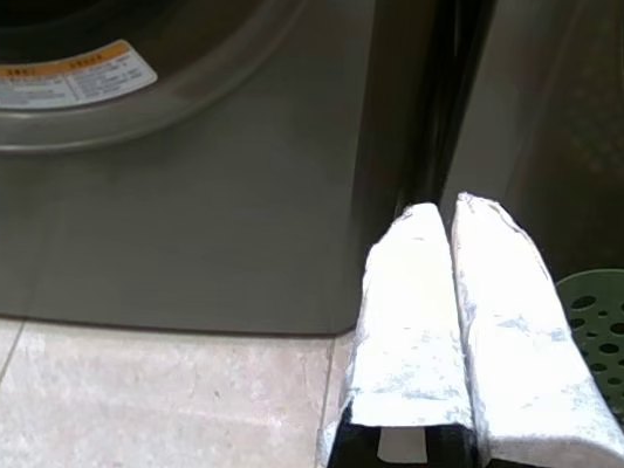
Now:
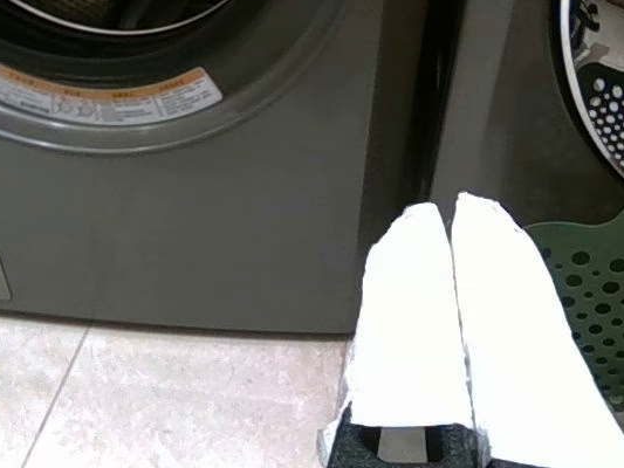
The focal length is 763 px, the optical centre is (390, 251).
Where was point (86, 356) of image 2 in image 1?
[20, 362]
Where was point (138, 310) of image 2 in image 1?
[80, 310]
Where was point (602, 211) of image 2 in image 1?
out of view
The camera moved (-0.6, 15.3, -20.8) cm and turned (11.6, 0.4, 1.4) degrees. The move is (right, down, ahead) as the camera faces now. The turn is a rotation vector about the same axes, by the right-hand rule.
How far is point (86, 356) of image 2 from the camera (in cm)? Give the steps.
Match in image 1: (20, 362)
Lens distortion: small
With the camera's turn undone = (20, 362) rotated by (-11.6, -0.4, -1.4) degrees = (-2, 537)
Disparity in y = 537 - 356 = 181 px
Pixels from centre = 537 - 251 = 286 px
Depth = (focal length × move down - pixels from centre × move ahead) / disparity = (763 × 15.3 - 286 × (-20.8)) / 181 = (11673.9 - (-5948.8)) / 181 = 17622.7 / 181 = 97.4 cm
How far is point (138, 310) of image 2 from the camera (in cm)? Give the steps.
Match in image 1: (80, 310)
Lens distortion: small
With the camera's turn undone = (80, 310) rotated by (-11.6, -0.4, -1.4) degrees = (65, 479)
Disparity in y = 479 - 310 = 169 px
Pixels from centre = 479 - 251 = 228 px
Depth = (focal length × move down - pixels from centre × move ahead) / disparity = (763 × 15.3 - 228 × (-20.8)) / 169 = (11673.9 - (-4742.4)) / 169 = 16416.3 / 169 = 97.1 cm
